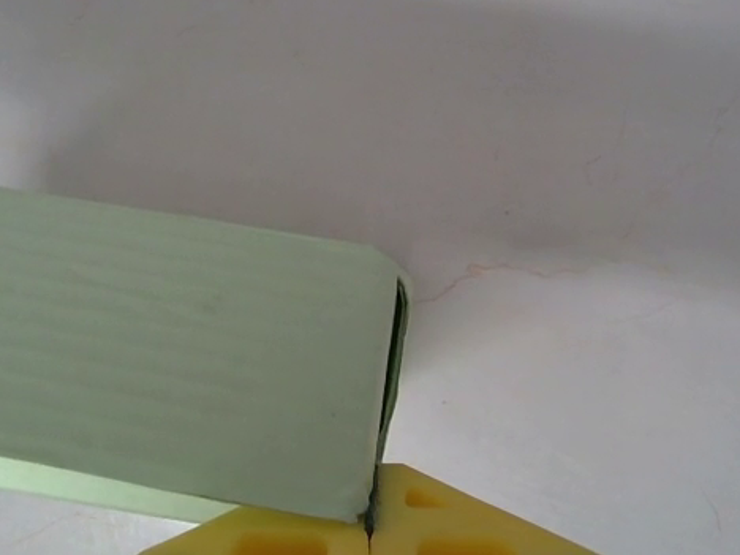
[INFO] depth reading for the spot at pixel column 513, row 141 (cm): 18.4
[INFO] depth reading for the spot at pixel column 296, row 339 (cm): 8.5
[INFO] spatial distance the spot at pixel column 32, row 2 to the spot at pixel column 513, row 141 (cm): 18.4
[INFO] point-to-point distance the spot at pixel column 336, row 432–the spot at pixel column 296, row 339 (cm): 1.5
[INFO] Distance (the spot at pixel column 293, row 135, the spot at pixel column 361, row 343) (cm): 13.1
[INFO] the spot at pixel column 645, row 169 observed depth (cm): 17.5
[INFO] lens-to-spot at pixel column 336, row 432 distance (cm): 7.7
